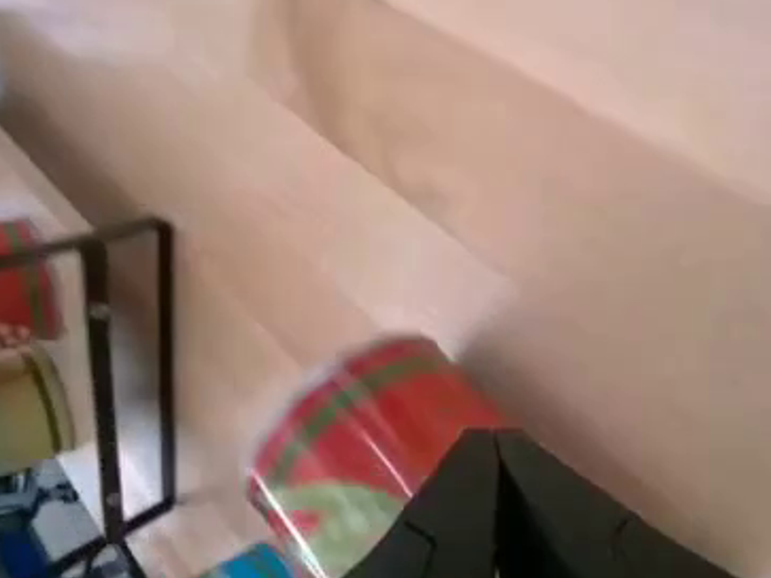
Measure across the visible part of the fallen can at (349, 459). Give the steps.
Actual size ≈ 5.8 cm
Edges: (273, 532), (451, 362)
Size in the image = √((451 − 273)² + (532 − 362)²) = 246 px
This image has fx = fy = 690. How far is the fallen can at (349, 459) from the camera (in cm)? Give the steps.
Distance from the camera = focal length × actual size / size in the image = 690 × 5.8 / 246 = 16.3 cm
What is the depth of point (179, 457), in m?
0.406
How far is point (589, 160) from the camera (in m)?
0.154
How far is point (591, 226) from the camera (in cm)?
15.8
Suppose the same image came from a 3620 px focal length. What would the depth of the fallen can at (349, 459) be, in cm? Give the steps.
Distance from the camera = focal length × actual size / size in the image = 3620 × 5.8 / 246 = 85.3 cm
